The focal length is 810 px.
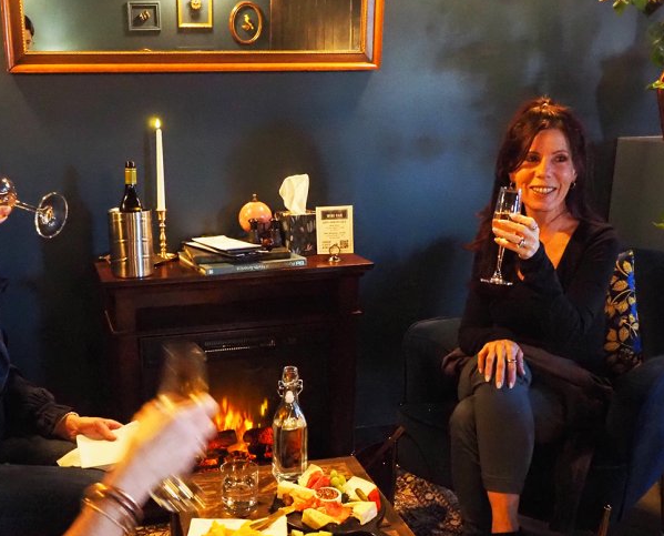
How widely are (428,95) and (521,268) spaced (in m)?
1.10

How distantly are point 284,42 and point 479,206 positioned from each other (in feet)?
3.34

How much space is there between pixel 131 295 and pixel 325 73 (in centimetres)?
111

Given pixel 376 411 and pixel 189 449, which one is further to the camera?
pixel 376 411

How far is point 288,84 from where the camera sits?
2985mm

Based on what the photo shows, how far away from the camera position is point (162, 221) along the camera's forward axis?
279 cm

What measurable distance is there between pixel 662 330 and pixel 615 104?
3.96 ft

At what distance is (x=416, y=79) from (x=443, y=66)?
12 centimetres

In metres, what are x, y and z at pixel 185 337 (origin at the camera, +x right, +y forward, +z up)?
(-0.48, 2.61, -0.23)

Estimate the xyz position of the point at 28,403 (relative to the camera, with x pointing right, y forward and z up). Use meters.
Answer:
(-0.80, 2.04, -0.35)

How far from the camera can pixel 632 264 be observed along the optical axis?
256 centimetres

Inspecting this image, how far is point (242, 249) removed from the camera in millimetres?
2703

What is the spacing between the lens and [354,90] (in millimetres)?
3061

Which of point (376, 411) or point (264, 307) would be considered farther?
point (376, 411)

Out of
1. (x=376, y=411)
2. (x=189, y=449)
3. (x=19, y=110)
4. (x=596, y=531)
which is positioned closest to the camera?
(x=189, y=449)

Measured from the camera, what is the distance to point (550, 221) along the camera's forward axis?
2505mm

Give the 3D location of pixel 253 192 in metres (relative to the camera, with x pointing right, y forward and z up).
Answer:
(-0.29, 3.01, 0.28)

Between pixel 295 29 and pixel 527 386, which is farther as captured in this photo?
pixel 295 29

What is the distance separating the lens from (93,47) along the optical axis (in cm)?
272

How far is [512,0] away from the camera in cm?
318

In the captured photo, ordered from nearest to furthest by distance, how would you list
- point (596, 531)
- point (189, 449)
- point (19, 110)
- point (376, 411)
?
point (189, 449), point (596, 531), point (19, 110), point (376, 411)

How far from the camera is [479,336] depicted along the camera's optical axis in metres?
2.43

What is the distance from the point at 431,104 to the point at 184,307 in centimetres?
122
